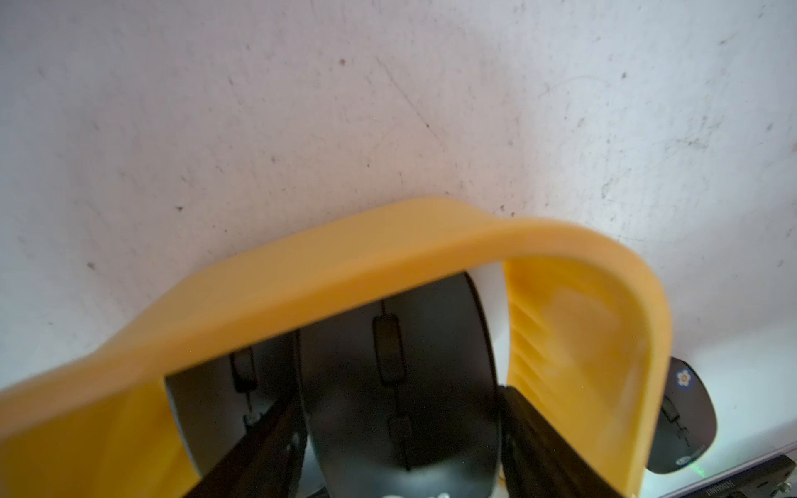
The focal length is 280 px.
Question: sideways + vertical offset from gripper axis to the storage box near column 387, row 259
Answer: left by 0.2 centimetres, up by 6.6 centimetres

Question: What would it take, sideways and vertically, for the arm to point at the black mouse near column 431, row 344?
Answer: right by 0.9 centimetres, up by 3.1 centimetres

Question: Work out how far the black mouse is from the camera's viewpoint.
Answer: 7.5 centimetres

